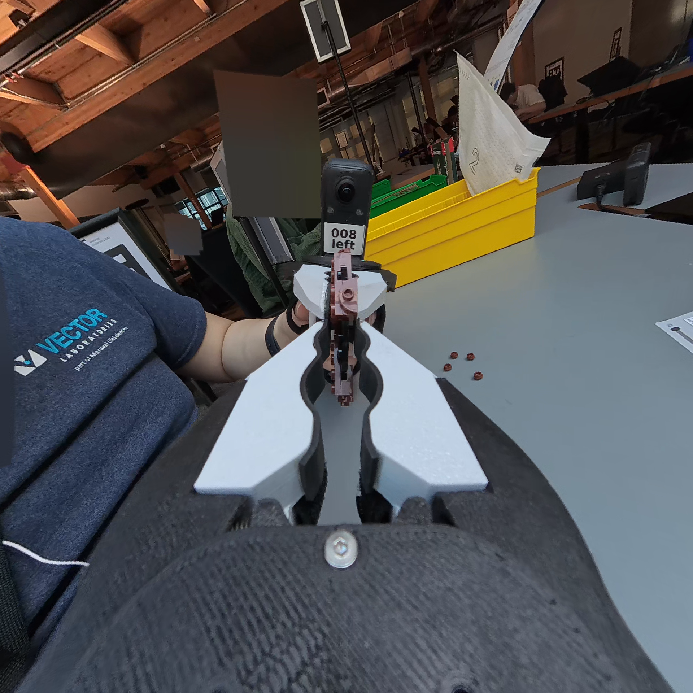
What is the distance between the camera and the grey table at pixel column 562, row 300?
32.3 centimeters
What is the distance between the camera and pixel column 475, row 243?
49.1 centimeters
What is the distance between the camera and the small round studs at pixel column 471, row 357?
29.8 centimeters
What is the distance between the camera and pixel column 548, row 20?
442.6 centimeters
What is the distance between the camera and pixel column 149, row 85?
392.7 centimeters
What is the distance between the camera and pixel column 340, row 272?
13.2 centimeters
